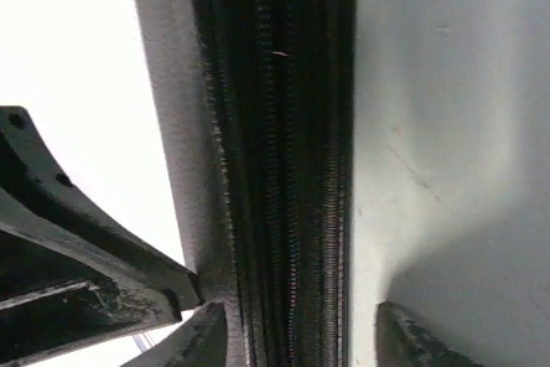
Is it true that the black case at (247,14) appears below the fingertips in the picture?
nope

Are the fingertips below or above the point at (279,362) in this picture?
above

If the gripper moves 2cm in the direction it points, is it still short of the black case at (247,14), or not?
yep

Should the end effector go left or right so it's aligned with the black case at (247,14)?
left

